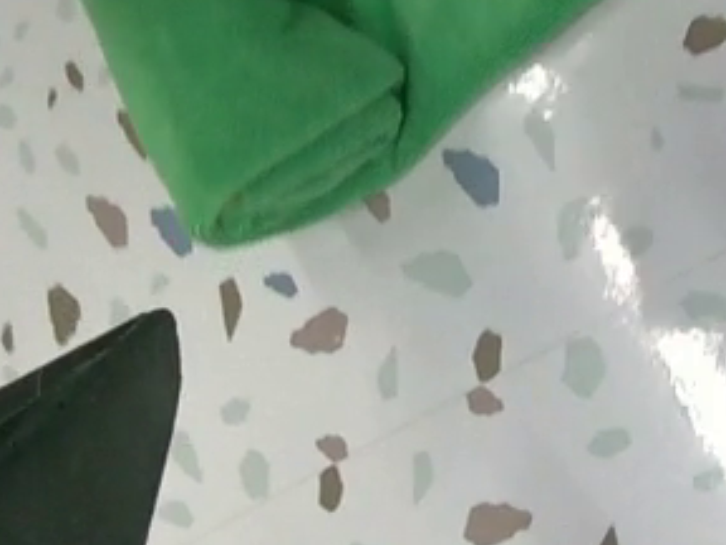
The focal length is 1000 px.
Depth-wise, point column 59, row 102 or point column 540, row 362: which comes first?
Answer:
That would be point column 540, row 362.
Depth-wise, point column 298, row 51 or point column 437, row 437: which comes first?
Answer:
That would be point column 298, row 51.
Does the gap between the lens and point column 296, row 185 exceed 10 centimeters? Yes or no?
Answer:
yes
